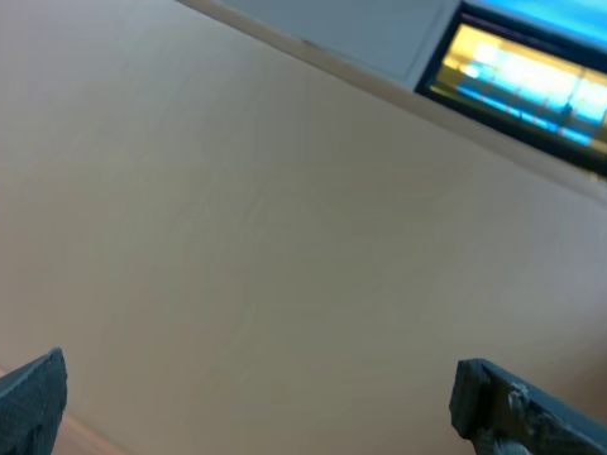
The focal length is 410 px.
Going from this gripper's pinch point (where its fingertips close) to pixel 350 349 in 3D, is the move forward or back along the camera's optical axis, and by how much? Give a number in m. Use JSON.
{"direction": "forward", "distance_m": 0.577}

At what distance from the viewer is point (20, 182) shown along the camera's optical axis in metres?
0.711

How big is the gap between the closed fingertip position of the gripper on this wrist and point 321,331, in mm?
597

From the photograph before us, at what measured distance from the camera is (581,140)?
2.312m

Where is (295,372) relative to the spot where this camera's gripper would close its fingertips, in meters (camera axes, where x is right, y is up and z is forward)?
(-0.006, -0.201, 0.576)

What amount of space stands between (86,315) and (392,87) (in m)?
0.657

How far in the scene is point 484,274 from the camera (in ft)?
2.213

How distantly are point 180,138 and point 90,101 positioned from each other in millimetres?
189

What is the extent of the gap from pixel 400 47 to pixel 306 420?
5.951 ft

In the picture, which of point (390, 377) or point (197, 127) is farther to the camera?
point (197, 127)

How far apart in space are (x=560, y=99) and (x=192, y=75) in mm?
2306

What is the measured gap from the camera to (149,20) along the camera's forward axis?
0.729 m

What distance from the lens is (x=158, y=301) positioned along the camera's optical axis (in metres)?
0.687

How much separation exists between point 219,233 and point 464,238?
1.314ft

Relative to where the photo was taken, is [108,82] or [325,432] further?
[108,82]

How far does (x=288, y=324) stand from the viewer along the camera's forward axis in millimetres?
677

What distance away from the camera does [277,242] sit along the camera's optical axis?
27.11 inches

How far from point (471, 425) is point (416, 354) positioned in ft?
2.010

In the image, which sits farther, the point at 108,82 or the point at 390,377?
the point at 108,82

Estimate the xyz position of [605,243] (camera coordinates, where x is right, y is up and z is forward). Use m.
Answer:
(0.463, -0.024, 0.673)

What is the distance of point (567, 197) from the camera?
681 millimetres

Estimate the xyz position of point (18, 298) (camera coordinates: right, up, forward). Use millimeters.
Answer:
(-517, -130, 695)

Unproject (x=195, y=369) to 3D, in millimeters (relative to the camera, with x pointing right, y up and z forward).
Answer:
(-183, -239, 675)

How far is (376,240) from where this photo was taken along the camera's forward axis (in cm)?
68.4

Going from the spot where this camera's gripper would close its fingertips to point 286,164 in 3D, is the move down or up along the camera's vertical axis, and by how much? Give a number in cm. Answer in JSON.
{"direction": "up", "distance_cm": 14.1}
